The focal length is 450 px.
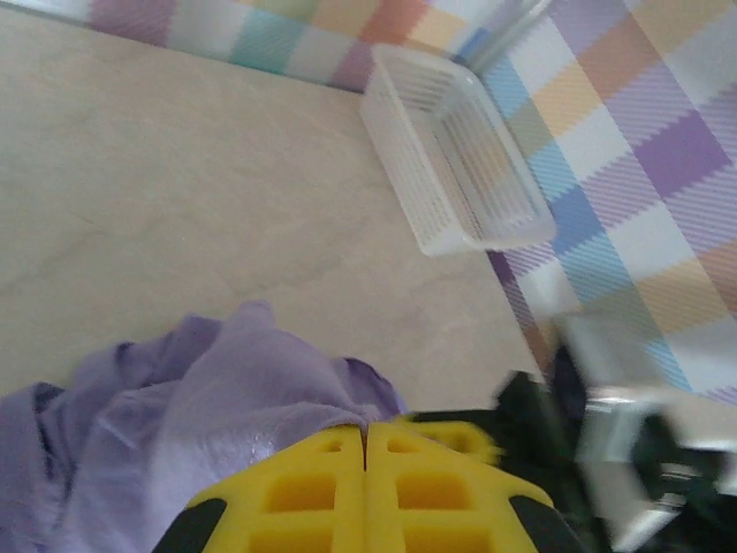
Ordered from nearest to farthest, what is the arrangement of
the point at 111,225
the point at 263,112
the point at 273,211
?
1. the point at 111,225
2. the point at 273,211
3. the point at 263,112

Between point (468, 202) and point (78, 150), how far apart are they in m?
0.592

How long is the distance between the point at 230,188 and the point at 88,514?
0.356 metres

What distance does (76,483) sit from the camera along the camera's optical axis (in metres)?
0.286

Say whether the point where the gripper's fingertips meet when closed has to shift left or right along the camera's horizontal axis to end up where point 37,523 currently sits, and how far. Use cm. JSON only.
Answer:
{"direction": "left", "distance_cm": 20.8}

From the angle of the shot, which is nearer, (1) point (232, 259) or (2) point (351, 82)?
(1) point (232, 259)

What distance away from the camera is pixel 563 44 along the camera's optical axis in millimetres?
718

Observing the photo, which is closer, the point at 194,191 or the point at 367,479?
the point at 367,479

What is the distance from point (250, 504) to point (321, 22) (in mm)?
695

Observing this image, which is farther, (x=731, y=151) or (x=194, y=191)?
(x=731, y=151)

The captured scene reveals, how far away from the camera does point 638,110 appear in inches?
25.50

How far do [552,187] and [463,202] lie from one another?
14.7 centimetres

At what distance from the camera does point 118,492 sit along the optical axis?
283 millimetres

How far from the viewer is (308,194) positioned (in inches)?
23.51

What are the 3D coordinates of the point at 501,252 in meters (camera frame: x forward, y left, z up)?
(0.833, -0.257, 0.046)

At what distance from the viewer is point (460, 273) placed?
0.710m

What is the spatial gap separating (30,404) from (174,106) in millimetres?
368

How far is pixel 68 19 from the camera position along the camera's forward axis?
0.504 metres

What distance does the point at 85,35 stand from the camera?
0.507 m

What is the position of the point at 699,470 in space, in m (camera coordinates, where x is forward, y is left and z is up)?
(0.133, -0.100, -0.057)

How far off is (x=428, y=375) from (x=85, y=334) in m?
0.385

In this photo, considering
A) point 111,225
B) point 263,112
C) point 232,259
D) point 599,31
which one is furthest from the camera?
point 599,31

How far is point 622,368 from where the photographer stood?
0.140m

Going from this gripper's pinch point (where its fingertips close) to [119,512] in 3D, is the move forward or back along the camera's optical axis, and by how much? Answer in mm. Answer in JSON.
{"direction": "forward", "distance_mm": 188}

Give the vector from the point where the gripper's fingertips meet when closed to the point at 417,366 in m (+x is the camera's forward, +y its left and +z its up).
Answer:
(0.482, -0.070, -0.078)

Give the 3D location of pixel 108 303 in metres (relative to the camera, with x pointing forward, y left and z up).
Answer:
(0.399, 0.225, -0.023)

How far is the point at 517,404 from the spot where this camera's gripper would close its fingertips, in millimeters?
134
